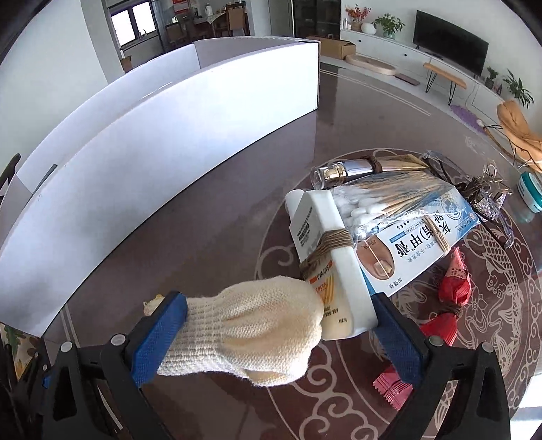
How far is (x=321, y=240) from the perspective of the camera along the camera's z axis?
0.105 meters

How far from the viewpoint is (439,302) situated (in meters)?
0.119

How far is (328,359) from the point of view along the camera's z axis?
11.2 centimetres

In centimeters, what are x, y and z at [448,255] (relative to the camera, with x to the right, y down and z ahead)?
(15.4, 2.8, 13.8)

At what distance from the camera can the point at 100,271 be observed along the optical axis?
0.161 meters

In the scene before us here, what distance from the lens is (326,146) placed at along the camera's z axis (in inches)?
8.71

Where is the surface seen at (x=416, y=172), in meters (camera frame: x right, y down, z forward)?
(0.132, -0.045, 0.161)

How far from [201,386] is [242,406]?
0.102ft

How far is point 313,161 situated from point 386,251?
0.120 m

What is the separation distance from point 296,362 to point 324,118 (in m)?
0.271

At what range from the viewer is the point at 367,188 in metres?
0.150

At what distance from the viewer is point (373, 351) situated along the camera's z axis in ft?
0.362

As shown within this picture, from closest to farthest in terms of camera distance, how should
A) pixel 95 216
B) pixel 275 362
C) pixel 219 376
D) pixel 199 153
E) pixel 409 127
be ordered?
1. pixel 275 362
2. pixel 219 376
3. pixel 95 216
4. pixel 199 153
5. pixel 409 127

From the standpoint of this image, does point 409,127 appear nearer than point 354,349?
No

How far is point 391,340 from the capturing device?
7.3 centimetres

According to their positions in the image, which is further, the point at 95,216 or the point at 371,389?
the point at 95,216

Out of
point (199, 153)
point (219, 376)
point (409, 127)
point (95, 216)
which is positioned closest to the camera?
point (219, 376)

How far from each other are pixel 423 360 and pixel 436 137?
0.314m

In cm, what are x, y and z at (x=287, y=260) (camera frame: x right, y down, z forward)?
(1.2, 2.9, 15.3)

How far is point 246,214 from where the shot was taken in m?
0.179

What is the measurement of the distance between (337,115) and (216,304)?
27.1 centimetres

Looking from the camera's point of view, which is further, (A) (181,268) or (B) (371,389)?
(A) (181,268)

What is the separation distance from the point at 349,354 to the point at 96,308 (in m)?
0.215
